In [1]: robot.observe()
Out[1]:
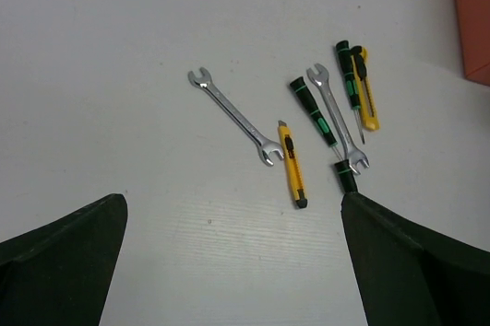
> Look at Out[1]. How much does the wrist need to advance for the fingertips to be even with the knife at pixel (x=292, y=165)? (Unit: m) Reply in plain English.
0.180 m forward.
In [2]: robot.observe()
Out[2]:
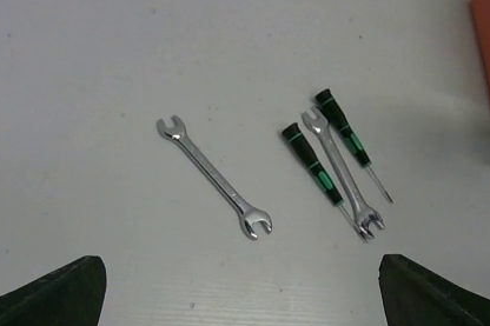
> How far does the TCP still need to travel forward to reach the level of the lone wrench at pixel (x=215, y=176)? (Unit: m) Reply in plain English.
Something like 0.215 m.
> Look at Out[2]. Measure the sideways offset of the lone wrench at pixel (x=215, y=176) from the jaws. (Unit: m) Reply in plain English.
Roughly 0.034 m to the left.
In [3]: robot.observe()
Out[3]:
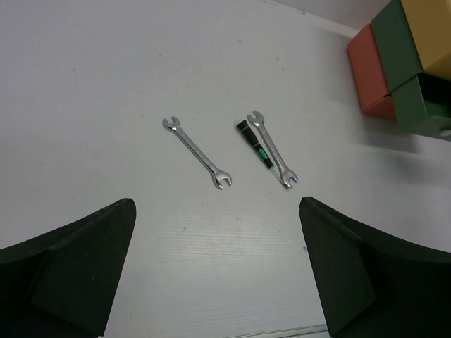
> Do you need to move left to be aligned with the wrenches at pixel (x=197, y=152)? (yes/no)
yes
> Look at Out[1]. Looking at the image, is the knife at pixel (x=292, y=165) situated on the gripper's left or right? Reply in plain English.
The answer is right.
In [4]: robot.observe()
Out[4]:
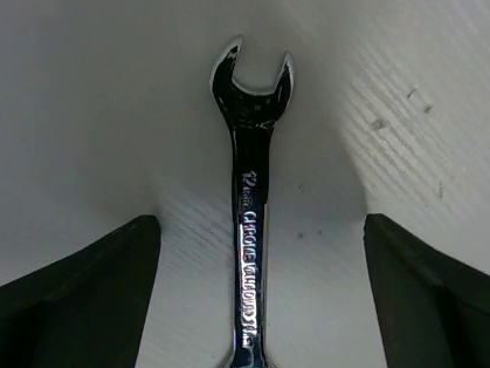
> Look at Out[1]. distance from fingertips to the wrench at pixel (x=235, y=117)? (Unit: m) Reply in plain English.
Around 0.272 m to the wrench at pixel (x=235, y=117).
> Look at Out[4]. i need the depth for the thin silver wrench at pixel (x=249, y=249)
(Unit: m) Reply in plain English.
I'd estimate 0.143 m.
